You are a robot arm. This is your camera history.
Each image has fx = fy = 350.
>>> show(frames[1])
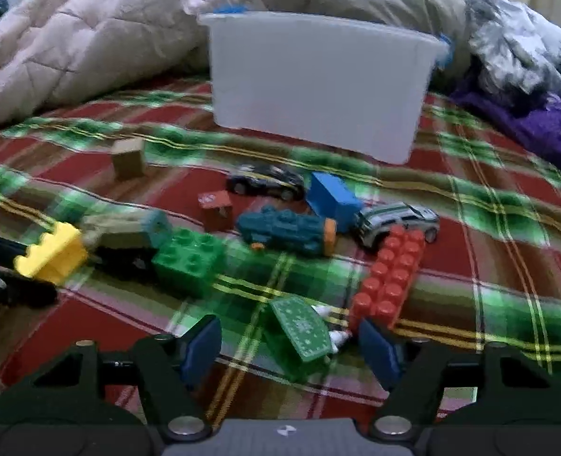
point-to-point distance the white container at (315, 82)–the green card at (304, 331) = 27.5 cm
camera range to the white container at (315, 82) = 33.4 cm
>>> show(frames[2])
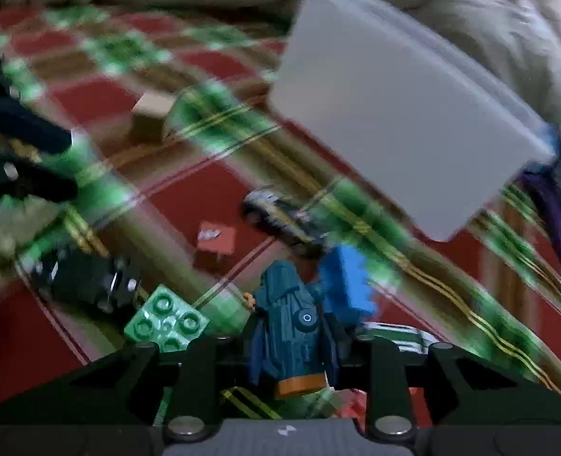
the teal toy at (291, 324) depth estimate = 12.4 cm
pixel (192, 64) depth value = 36.5 cm
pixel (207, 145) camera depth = 27.6 cm
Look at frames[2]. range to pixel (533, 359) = 23.8 cm
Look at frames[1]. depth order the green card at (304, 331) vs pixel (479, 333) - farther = pixel (479, 333)
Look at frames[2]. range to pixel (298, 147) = 31.8 cm
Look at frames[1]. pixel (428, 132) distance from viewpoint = 43.8 cm
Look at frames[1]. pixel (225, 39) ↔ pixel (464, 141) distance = 33.3 cm
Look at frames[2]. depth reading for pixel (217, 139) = 28.6 cm
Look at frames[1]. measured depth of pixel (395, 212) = 21.9 cm
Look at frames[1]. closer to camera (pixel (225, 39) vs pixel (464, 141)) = pixel (225, 39)
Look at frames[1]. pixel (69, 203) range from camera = 26.1 cm
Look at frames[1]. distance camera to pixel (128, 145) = 30.4 cm
